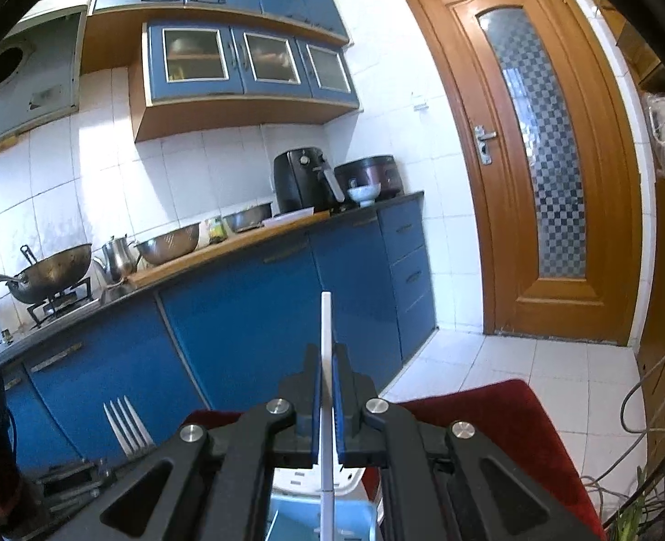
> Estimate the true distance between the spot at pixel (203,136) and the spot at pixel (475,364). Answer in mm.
approx. 1640 millimeters
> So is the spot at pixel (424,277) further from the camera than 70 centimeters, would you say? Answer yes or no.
yes
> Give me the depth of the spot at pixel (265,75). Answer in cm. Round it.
approx. 93 centimeters
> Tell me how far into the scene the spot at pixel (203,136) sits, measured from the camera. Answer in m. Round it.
approx. 1.07 meters
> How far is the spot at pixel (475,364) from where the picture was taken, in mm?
approx. 1160 millimeters
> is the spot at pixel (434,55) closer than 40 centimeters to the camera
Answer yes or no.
no
